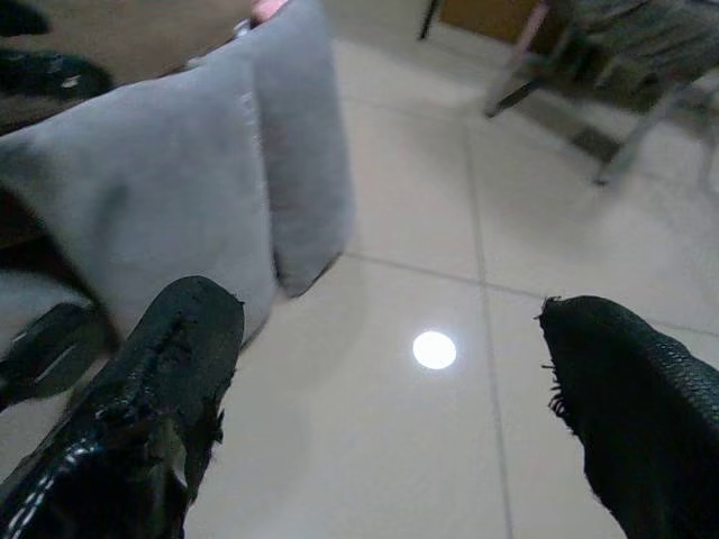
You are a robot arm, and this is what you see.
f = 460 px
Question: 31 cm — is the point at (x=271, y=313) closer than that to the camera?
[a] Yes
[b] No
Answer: b

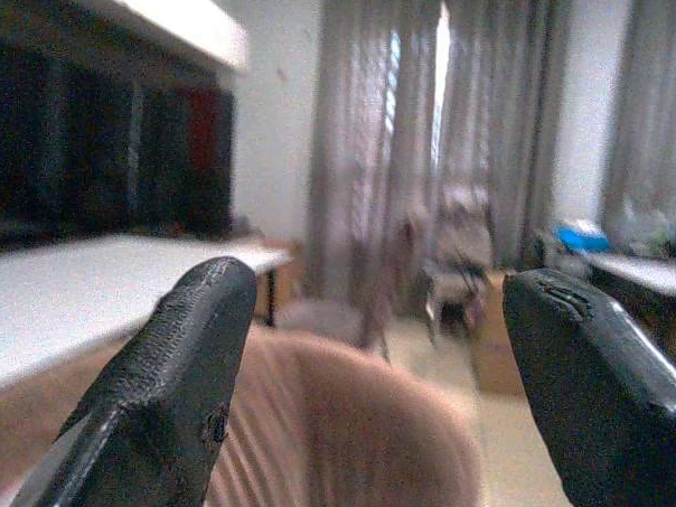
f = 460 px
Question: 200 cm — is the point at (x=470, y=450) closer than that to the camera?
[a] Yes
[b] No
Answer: a

